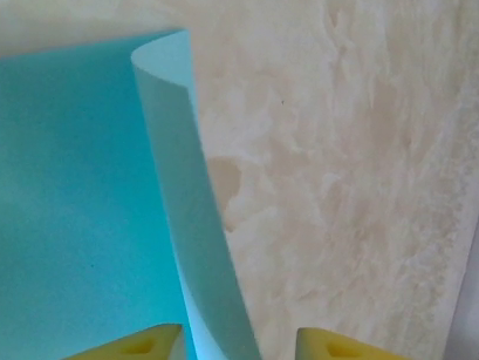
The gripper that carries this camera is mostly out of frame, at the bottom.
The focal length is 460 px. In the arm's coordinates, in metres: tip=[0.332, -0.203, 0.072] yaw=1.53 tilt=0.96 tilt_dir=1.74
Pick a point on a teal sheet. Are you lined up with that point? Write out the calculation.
Teal sheet: at (46, 226)
Spot straight below the gripper: (74, 273)
Gap right in the image: about -0.007 m
Gap up in the image: about 0.016 m
Image right, in the arm's axes = (cos(yaw), sin(yaw)) = (cos(1.53), sin(1.53)) = (0.041, 0.999)
Image up, in the arm's axes = (-sin(yaw), cos(yaw)) = (-0.999, 0.041)
Move = gap right * image right + gap up * image up = -0.007 * (0.041, 0.999) + 0.016 * (-0.999, 0.041) = (-0.016, -0.006) m
New position = tip + move = (0.332, -0.203) + (-0.016, -0.006) = (0.316, -0.209) m
Length of the move = sqrt((-0.016)^2 + (-0.006)^2) = 0.017 m
Lined up (within 0.02 m)? 0.017 < 0.02, so yes
